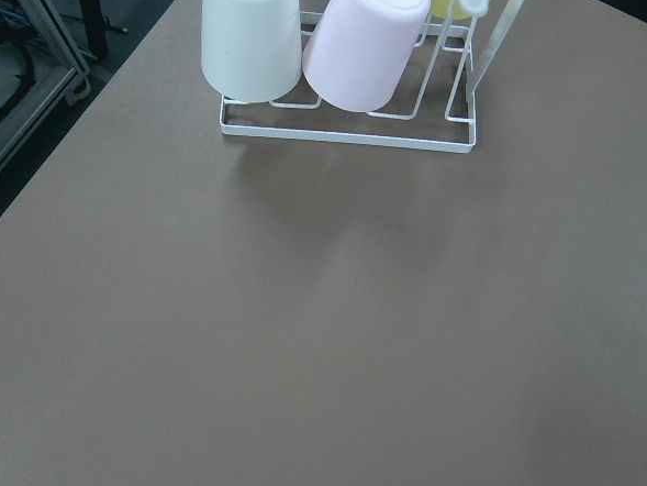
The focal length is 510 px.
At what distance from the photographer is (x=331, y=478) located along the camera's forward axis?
371 millimetres

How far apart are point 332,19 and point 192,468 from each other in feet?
1.067

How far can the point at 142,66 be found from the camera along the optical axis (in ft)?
1.533

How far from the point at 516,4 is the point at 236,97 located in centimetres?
21.7

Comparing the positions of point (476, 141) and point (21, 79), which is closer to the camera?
point (476, 141)

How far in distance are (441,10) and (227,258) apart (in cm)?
26.5

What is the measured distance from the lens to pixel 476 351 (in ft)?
1.339

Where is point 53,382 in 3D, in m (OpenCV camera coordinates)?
(-0.200, 0.103, 0.379)

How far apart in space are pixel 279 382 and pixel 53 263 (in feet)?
0.663

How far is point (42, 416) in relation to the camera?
14.62 inches

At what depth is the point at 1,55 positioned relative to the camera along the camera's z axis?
4.156ft

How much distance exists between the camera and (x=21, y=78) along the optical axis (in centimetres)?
124.7

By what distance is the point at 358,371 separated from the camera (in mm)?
397

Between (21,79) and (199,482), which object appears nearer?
(199,482)

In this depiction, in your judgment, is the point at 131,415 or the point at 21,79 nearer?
the point at 131,415

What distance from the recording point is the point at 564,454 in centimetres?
38.7

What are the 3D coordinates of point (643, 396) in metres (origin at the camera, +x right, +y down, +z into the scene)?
(0.258, 0.124, 0.406)

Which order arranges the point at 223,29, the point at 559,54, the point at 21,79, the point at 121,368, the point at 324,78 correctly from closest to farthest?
the point at 223,29, the point at 324,78, the point at 121,368, the point at 559,54, the point at 21,79

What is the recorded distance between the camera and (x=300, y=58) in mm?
372

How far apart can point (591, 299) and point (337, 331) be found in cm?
21.8

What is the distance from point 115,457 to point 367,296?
220 millimetres

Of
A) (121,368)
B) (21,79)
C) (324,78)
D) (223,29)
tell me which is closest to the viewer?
(223,29)

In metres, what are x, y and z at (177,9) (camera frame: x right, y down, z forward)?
(-0.139, -0.222, 0.488)
